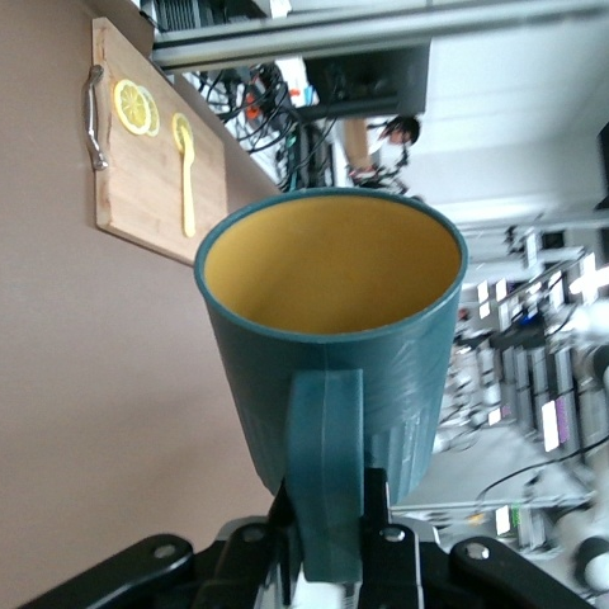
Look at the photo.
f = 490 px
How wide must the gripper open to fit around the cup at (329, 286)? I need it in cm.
about 6.2 cm
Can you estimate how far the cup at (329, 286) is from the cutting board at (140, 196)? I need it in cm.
about 49.0 cm
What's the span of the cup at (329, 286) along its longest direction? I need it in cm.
about 10.2 cm
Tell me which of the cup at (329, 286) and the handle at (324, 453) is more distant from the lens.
the cup
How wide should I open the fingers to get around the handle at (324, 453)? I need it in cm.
about 1.7 cm
